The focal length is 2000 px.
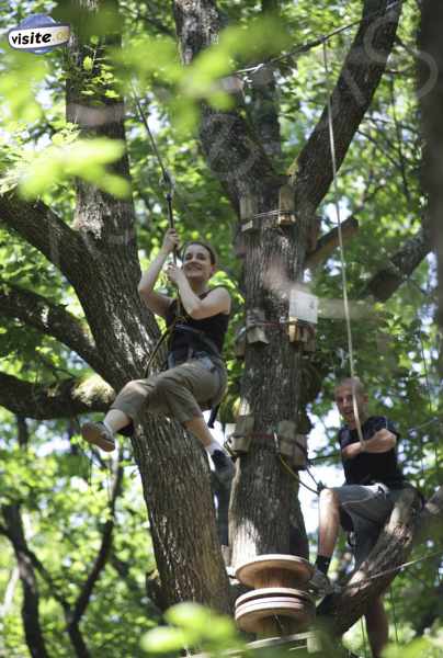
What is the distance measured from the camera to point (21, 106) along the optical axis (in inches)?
219

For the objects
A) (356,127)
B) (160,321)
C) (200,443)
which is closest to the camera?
(200,443)

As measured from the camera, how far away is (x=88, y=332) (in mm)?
11555

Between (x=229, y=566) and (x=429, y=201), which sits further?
(x=229, y=566)

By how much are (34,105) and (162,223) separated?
52.9 feet

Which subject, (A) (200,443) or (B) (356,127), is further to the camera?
(B) (356,127)

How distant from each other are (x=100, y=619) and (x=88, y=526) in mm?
1925

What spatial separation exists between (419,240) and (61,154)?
39.4 feet

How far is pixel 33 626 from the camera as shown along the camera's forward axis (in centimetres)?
2042

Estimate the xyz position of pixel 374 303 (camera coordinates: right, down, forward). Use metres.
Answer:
(1.25, -0.21, 16.37)

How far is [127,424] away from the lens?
31.4 ft

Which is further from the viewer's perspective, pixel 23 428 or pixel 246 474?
pixel 23 428

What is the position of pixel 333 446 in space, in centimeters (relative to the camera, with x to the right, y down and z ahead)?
(117, 123, 2081)

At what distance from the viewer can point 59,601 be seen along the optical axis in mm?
22547

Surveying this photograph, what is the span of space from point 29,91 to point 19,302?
6.85 meters

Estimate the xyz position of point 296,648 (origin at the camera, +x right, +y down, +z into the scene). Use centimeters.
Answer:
(31, 131, 823)

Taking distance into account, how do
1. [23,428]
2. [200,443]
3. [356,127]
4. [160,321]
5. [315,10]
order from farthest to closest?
[23,428], [315,10], [160,321], [356,127], [200,443]

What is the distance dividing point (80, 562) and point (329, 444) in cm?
543

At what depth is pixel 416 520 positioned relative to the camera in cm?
997

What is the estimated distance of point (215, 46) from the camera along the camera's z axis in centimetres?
599

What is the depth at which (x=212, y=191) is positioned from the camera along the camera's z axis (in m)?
19.7

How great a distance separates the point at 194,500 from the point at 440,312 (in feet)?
22.1

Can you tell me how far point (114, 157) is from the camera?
4324 millimetres
